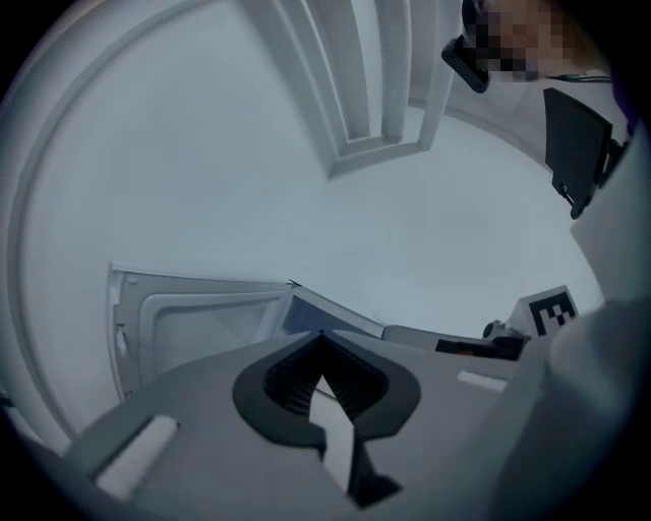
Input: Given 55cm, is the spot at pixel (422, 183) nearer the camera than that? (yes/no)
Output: no
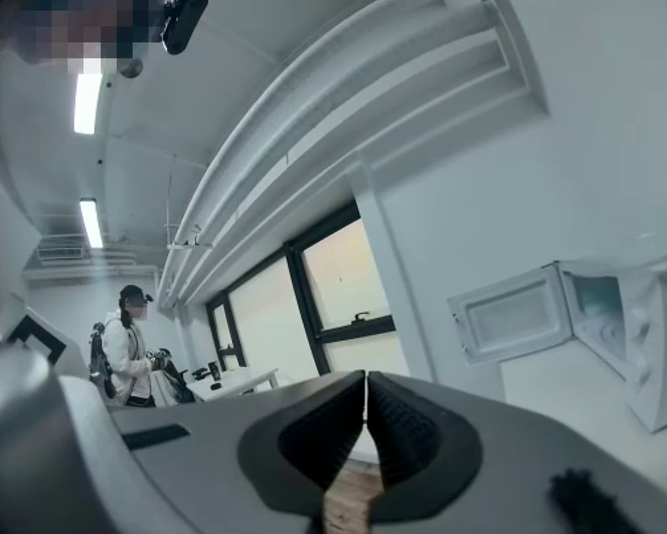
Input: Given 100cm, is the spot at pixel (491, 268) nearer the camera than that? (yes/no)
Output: yes
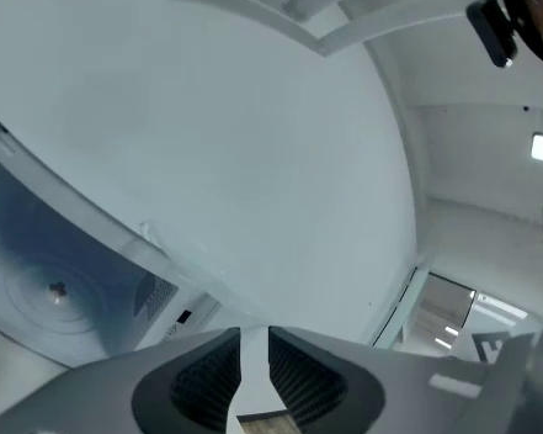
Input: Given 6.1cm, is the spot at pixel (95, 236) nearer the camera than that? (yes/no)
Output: no
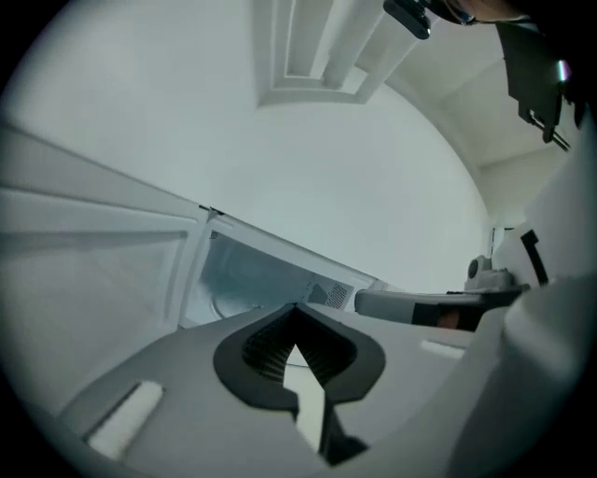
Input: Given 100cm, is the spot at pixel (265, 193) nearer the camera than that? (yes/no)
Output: yes
